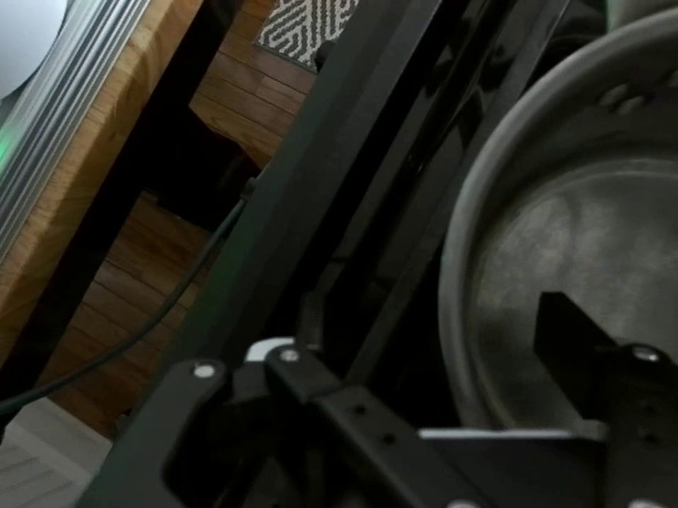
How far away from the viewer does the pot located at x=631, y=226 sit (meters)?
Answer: 0.206 m
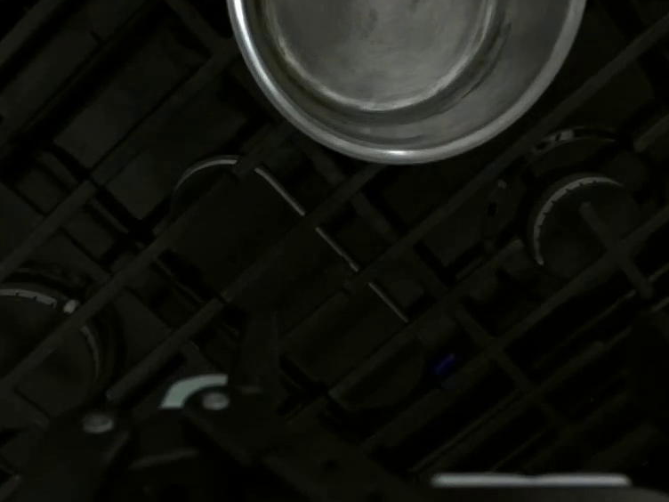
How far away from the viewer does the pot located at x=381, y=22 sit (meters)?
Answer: 0.353 m
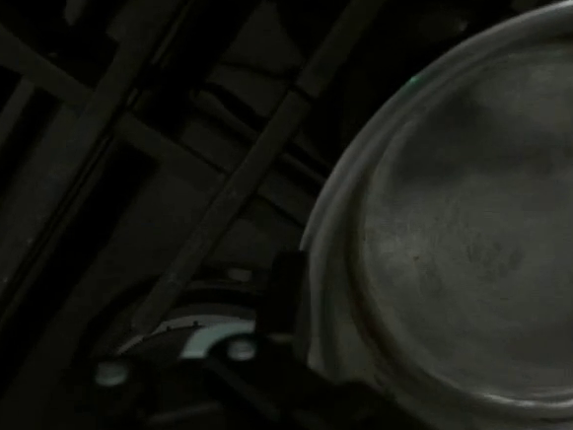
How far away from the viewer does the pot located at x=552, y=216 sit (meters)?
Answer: 0.228 m
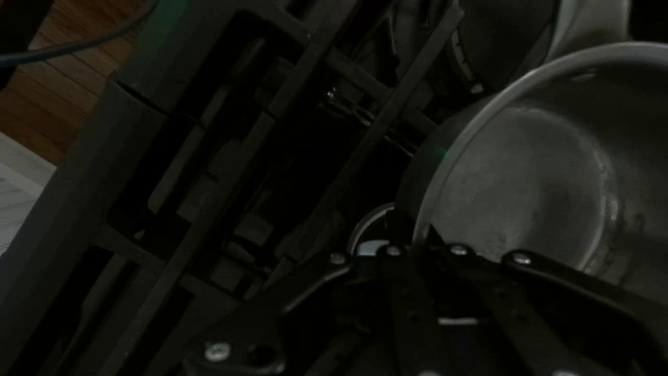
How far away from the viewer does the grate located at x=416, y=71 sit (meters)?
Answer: 0.207 m
